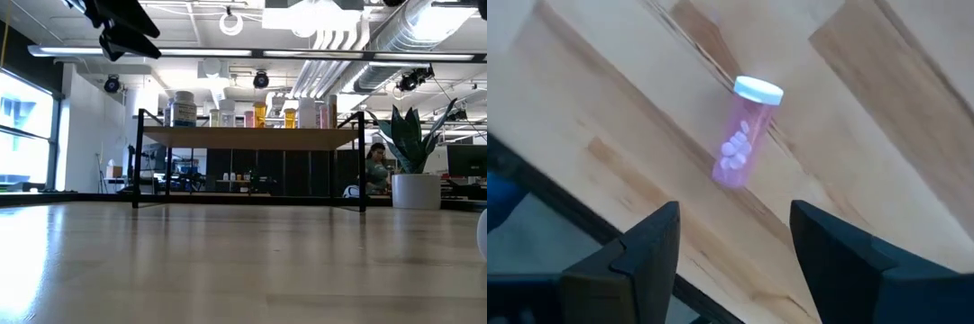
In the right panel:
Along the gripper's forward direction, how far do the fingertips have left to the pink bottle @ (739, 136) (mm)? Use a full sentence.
To be level with the pink bottle @ (739, 136), the gripper must still advance 78mm.
